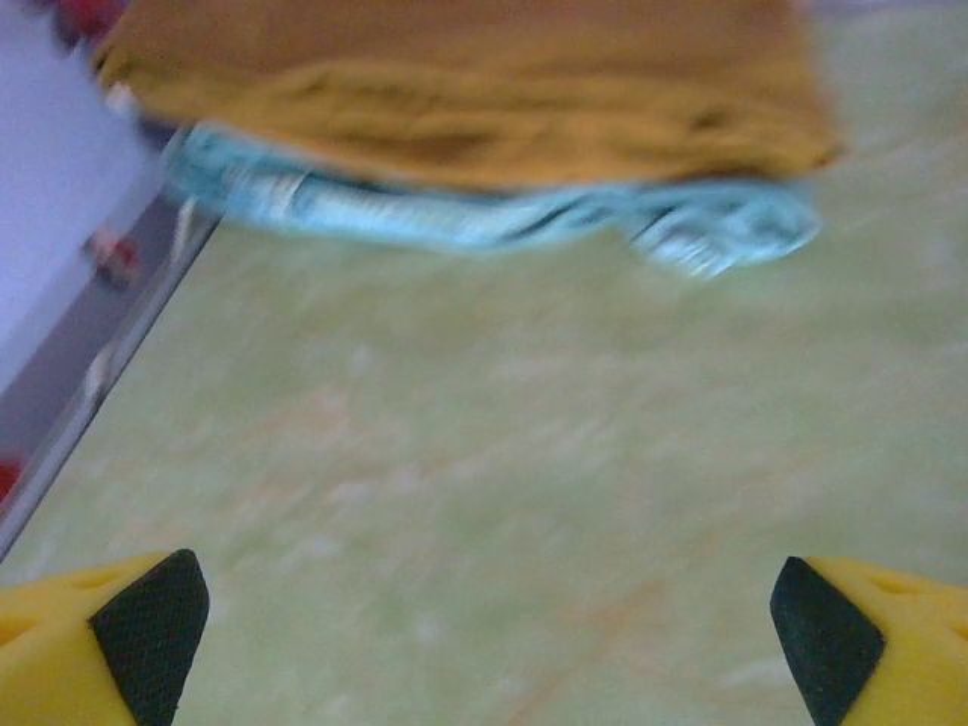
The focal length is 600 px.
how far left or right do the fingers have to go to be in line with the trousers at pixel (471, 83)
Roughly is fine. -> left 1 centimeter
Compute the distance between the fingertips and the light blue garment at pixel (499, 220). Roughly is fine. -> 24 centimeters
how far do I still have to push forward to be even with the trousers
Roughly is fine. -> 23 centimeters
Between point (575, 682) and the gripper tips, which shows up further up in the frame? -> the gripper tips
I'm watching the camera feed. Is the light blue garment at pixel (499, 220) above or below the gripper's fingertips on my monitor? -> above
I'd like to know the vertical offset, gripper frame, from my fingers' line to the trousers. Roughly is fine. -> up 5 centimeters
